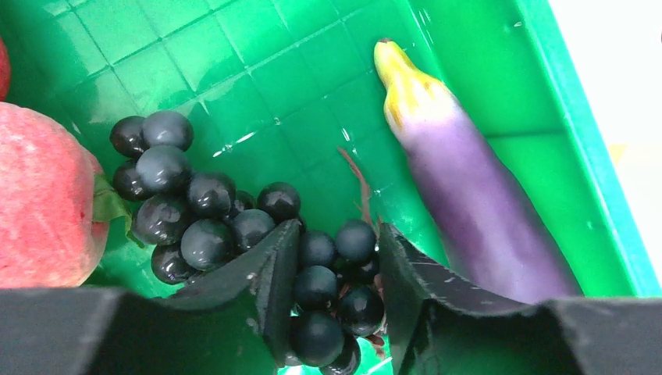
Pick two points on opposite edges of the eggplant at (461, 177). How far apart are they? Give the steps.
Actual span ≈ 3.5 cm
Endpoints: (423, 200), (496, 157)
Span in the image = sqrt((496 - 423)^2 + (200 - 157)^2) = 85 px
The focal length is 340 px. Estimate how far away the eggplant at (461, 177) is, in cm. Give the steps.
Depth = focal length * actual span / span in the image = 340 * 3.5 / 85 = 14.0 cm
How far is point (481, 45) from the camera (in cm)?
13.1
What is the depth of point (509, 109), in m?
0.136
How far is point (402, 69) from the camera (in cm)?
14.6
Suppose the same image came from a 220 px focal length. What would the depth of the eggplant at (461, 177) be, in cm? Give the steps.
Depth = focal length * actual span / span in the image = 220 * 3.5 / 85 = 9.1 cm
